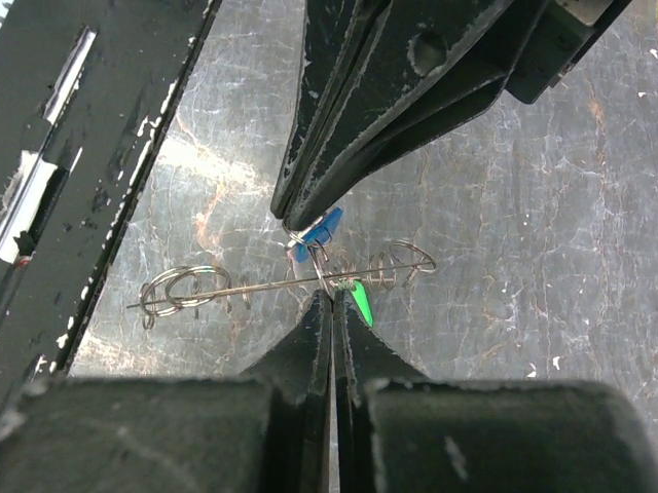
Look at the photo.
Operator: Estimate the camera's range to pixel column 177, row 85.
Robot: 0.322 meters.
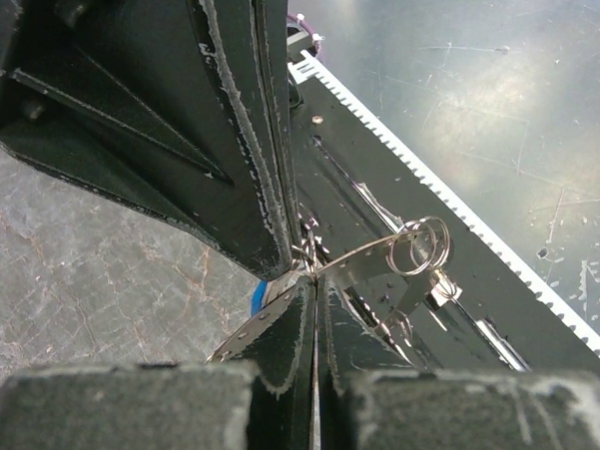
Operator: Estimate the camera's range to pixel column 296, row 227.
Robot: 0.123 meters.
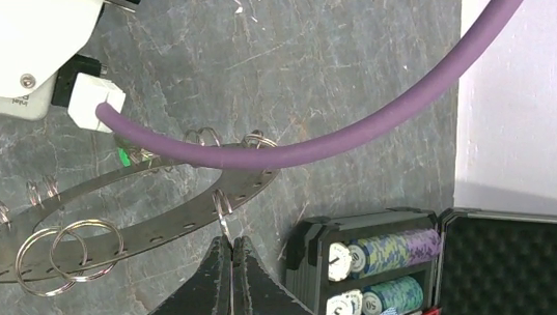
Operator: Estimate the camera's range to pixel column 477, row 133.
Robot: 0.664 meters.
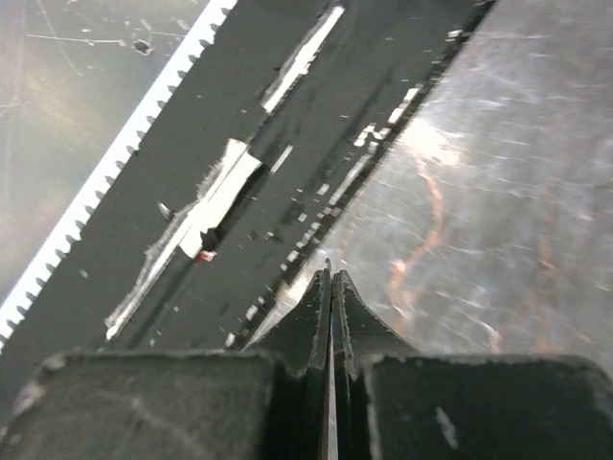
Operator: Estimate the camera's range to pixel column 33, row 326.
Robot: 0.262 meters.
